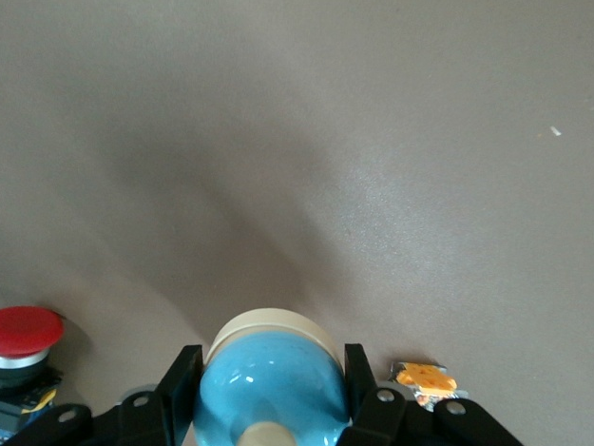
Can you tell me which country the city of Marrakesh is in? Morocco
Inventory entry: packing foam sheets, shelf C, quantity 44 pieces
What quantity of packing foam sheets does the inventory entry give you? 44 pieces
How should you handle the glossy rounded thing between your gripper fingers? Grip it firmly but gently so it doesn't slip
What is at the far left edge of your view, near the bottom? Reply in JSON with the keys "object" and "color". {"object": "round push button", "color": "red"}
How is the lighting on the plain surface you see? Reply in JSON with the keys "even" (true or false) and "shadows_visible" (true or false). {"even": false, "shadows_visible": true}
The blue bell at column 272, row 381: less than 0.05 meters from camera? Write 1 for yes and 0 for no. 0
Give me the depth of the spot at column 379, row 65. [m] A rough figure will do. 0.19 meters
